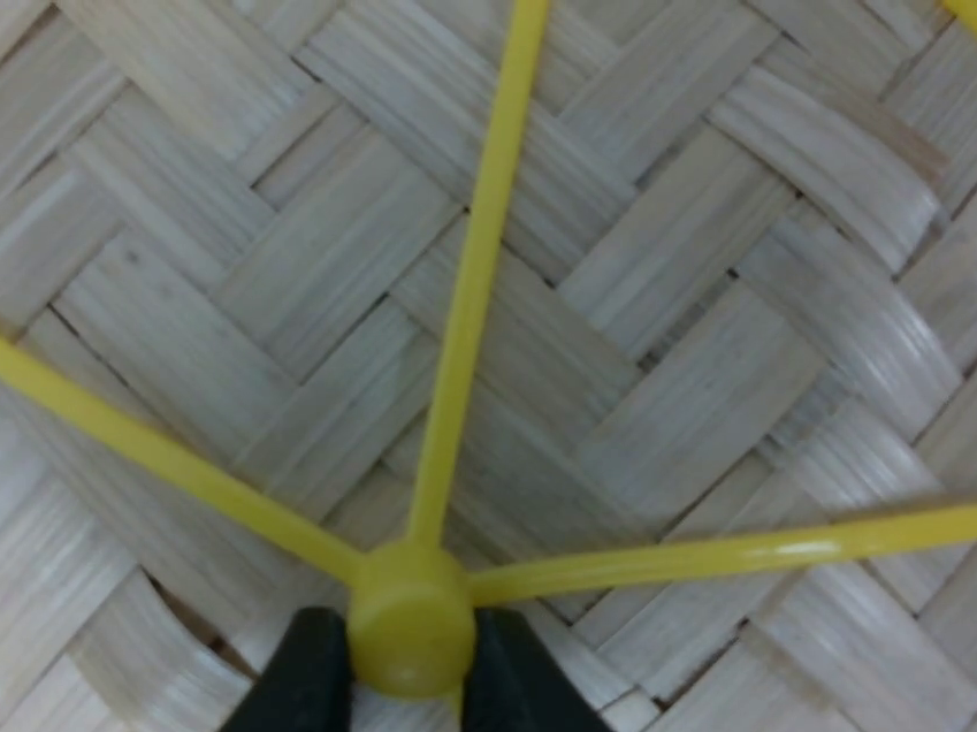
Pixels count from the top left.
To grasp the yellow hub at pixel x=413, y=631, the gripper must open about 1.3 cm.
The z-distance from the camera to the yellow hub at pixel x=413, y=631 is 10.3 cm.
